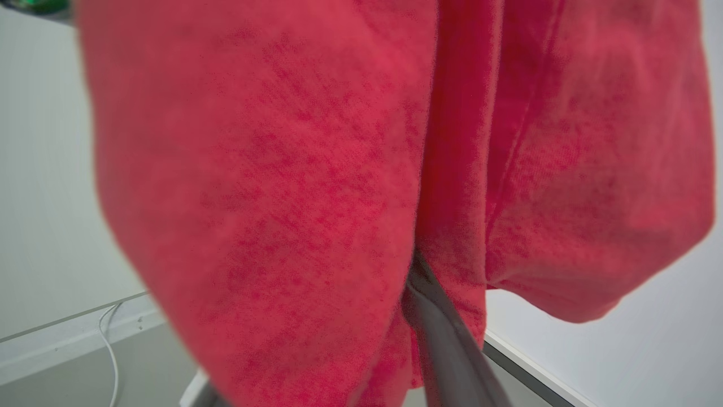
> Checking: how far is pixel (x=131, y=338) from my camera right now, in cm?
I'd say 56.5 cm.
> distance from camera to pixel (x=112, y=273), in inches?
The camera is 21.4 in from pixel (x=112, y=273).
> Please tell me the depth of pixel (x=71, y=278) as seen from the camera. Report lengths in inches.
Its depth is about 19.6 in.
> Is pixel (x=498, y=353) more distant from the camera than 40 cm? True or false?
True.
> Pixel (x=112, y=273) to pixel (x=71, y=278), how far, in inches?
Close to 2.5 in.
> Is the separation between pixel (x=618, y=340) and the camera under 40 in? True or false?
True.
